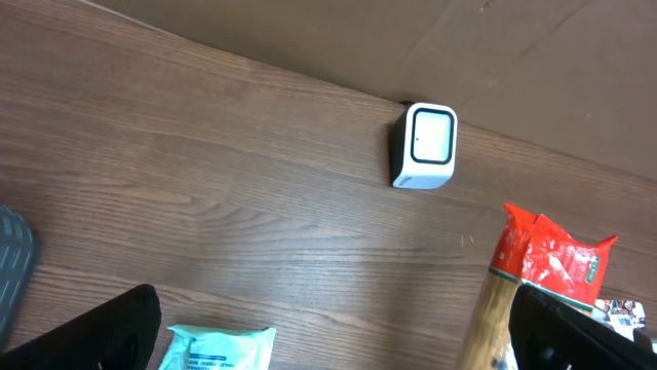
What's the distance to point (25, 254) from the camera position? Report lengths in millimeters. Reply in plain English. From where the picture was taken, point (25, 254) is about 374 mm away.
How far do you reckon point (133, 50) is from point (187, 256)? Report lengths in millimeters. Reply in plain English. The 3D distance between point (133, 50) and point (187, 256) comes to 334 mm.
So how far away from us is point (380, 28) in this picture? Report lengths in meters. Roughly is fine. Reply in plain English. From where the picture was taken, point (380, 28) is about 0.48 m away.
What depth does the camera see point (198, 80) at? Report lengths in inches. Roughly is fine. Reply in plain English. Point (198, 80) appears at a camera distance of 21 in.
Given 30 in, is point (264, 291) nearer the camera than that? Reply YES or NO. YES
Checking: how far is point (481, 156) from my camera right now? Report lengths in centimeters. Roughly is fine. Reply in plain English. Point (481, 156) is at a depth of 64 cm.
